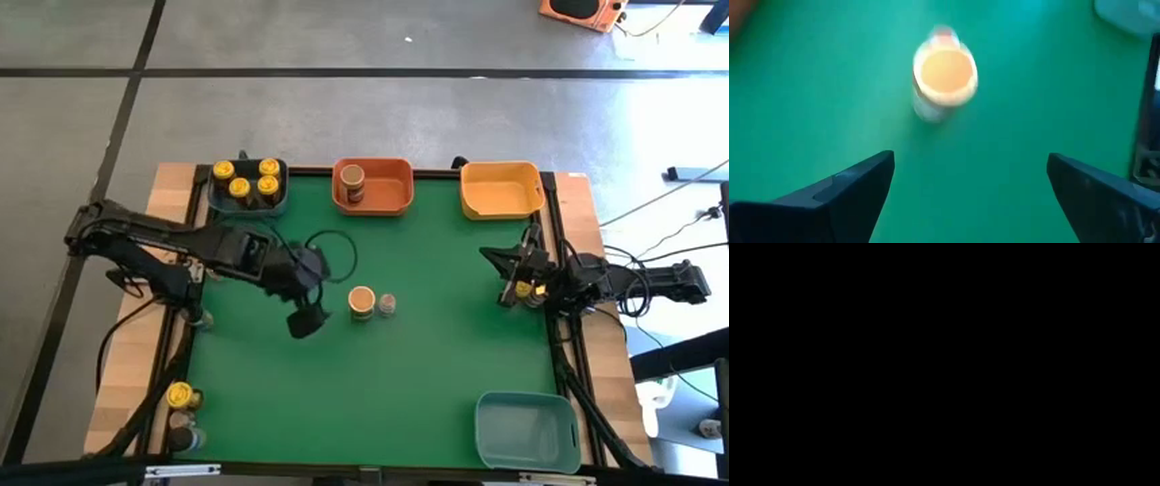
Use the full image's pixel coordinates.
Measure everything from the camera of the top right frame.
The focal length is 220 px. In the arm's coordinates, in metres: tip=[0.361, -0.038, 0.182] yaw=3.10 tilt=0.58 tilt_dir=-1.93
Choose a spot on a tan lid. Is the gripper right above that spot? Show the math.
Tan lid: pixel (944, 73)
Spot straight below the gripper: (927, 165)
Error right in the image ≈ 0.005 m
Error up in the image ≈ 0.085 m
Image right, in the arm's axes = (cos(yaw), sin(yaw)) = (cos(3.10), sin(3.10)) = (-0.999, 0.042)
Image up, in the arm's axes = (-sin(yaw), cos(yaw)) = (-0.042, -0.999)
Move = error right · image right + error up · image up = 0.005 · (-0.999, 0.042) + 0.085 · (-0.042, -0.999) = (-0.009, -0.085) m
Target = tip + move = (0.361, -0.038) + (-0.009, -0.085) = (0.352, -0.123) m
Length of the move = √((-0.009)² + (-0.085)²) = 0.085 m
Lined up (within 0.02 m)? 0.085 ≥ 0.02, so no
